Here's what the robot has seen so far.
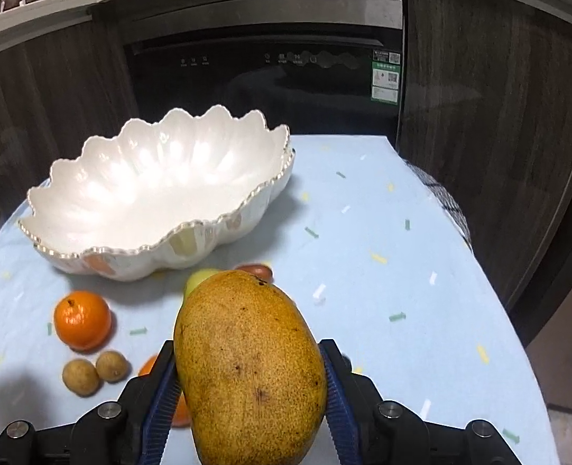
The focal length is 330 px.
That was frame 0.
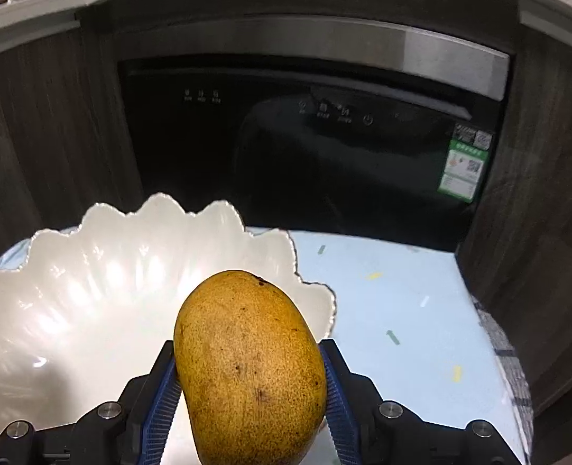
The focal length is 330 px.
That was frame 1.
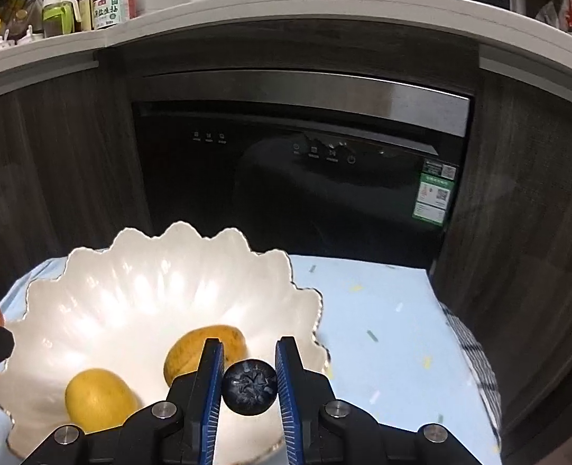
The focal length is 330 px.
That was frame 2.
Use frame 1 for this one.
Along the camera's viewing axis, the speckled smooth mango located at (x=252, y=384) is 8.3 centimetres out.
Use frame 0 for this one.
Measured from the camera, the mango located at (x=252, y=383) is 8.4 centimetres away.
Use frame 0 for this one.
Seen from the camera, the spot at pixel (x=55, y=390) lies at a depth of 17.2 centimetres.
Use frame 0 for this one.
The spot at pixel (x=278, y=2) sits 43.6 centimetres from the camera.
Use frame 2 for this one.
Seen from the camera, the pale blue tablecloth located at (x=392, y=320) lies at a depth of 32.2 centimetres.
